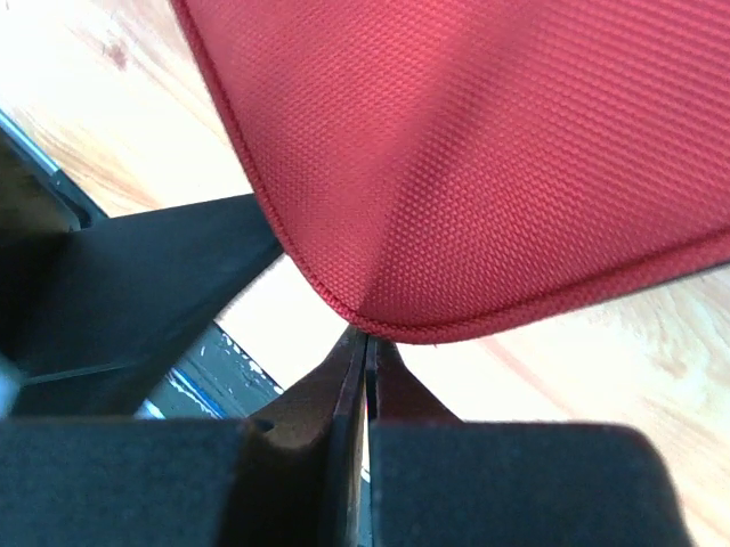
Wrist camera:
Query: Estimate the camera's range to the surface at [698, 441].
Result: About 191mm.
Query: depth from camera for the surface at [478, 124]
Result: About 96mm.
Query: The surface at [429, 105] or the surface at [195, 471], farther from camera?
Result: The surface at [429, 105].
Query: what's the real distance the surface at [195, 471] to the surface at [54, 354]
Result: About 106mm.
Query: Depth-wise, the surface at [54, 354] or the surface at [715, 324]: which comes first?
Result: The surface at [54, 354].
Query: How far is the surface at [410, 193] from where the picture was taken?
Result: About 105mm.
